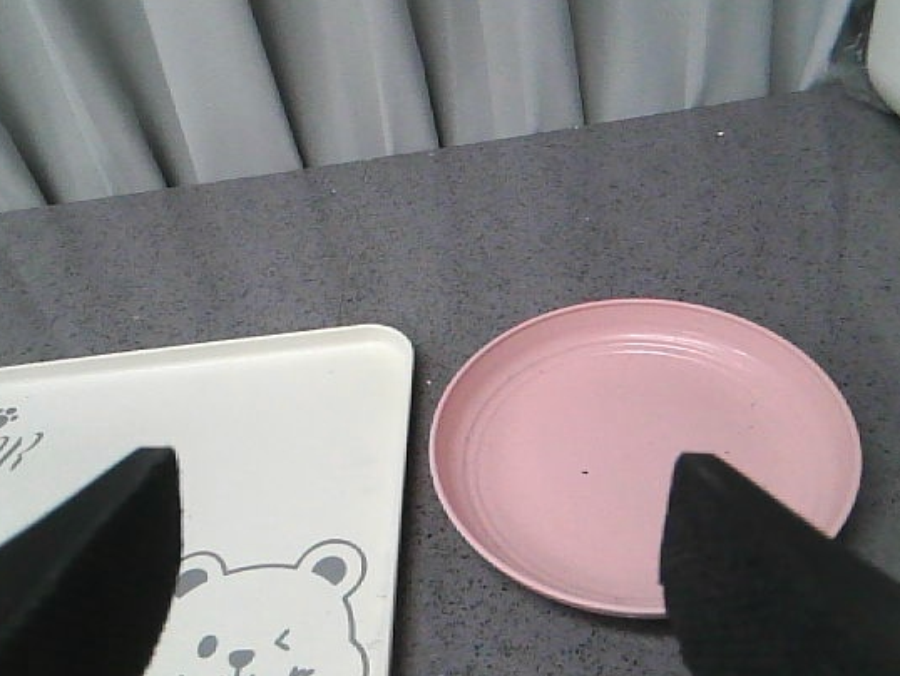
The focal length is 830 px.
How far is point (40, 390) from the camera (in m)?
0.552
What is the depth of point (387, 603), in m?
0.370
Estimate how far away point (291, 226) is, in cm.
68.2
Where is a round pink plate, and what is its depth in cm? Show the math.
Location: (566, 422)
Opposite edges: (461, 532), (813, 363)
Size in pixels = √((813 − 461)² + (532 − 363)²) = 390 px
True size ≈ 19.6 cm
Distance = focal length × true size ÷ size in pixels = 830 × 19.6 ÷ 390 = 41.7 cm
